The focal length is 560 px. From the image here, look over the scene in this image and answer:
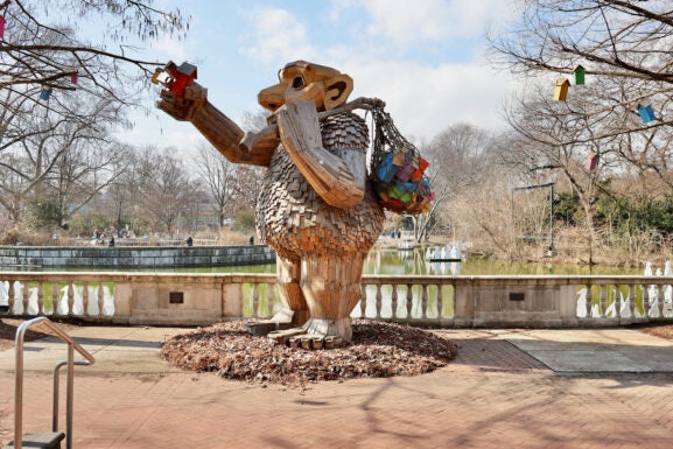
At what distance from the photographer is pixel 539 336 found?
356 inches

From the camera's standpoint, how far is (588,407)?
5328mm

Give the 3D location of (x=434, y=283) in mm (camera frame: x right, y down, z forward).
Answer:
(1731, 1046, 9903)

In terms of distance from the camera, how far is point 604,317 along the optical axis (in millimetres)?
10120

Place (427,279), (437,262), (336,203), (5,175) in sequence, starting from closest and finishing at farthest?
(336,203), (427,279), (437,262), (5,175)

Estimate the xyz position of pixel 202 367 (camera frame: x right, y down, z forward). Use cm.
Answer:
(-155, 166, 652)

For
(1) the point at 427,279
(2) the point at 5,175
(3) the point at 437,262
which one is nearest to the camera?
(1) the point at 427,279

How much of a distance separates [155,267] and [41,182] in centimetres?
1883

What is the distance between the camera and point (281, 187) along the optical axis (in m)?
6.72

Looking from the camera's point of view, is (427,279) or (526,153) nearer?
(427,279)

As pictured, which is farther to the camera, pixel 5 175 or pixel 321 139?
pixel 5 175

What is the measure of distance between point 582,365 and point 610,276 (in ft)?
12.9

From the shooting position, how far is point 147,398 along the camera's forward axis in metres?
5.50

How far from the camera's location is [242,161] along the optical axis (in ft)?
24.0

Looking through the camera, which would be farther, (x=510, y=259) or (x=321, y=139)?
(x=510, y=259)

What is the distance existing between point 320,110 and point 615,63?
173 inches

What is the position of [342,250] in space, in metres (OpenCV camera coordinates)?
(0.07, 0.30, 6.61)

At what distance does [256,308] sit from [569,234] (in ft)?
74.4

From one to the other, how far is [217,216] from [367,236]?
53.7m

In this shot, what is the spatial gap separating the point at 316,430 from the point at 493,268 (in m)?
22.0

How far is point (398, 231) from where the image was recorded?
5261cm

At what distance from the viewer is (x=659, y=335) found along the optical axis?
30.3ft

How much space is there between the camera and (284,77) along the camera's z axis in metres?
7.05
